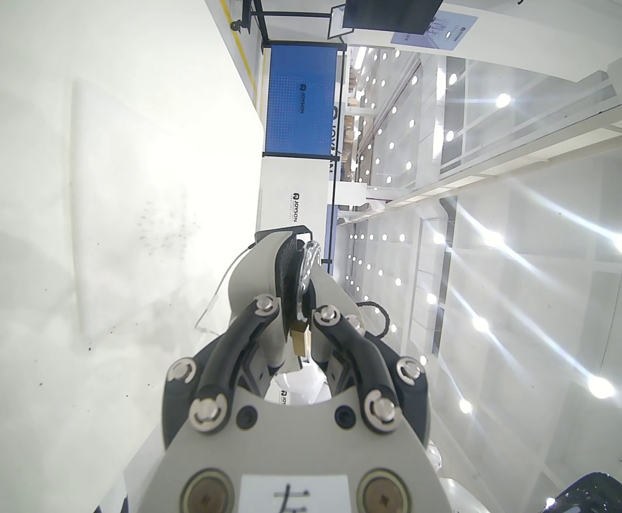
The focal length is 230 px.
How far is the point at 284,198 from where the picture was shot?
11.772 ft

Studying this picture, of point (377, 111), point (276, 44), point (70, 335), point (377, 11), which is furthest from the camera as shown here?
point (377, 111)

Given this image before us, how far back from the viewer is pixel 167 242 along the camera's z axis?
0.289 metres

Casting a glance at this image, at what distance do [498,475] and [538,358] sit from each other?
2717mm

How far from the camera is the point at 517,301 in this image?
3.931 metres

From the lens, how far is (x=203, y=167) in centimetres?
36.6

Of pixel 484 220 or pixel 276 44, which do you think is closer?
pixel 276 44

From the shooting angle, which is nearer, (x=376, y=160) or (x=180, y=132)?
(x=180, y=132)

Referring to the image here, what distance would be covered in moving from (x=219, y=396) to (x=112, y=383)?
254mm

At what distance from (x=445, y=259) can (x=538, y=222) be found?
1.721 meters

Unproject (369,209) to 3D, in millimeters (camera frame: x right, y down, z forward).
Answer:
(1812, -1294, 6280)

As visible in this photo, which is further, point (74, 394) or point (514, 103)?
point (514, 103)

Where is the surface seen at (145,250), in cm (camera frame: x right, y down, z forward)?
(-17.4, -0.8, 25.1)

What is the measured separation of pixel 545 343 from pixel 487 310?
101.0cm

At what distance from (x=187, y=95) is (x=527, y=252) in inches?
210.29

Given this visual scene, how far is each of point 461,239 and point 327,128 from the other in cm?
353.8

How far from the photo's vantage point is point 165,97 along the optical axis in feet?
0.828

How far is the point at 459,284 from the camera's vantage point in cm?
479.3

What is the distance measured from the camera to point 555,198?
3.479 m

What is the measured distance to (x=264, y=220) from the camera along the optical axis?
11.998 ft

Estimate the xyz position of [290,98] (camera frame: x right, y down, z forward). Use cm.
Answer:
(-17.9, -236.3, 337.8)

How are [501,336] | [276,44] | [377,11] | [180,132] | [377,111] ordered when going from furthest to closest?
[377,111], [501,336], [276,44], [377,11], [180,132]

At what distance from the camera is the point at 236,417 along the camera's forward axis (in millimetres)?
60
